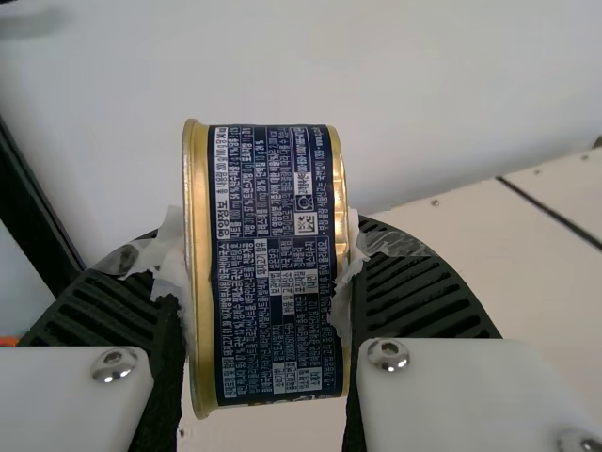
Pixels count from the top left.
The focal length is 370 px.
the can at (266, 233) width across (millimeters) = 42
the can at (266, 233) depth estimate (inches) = 4.0
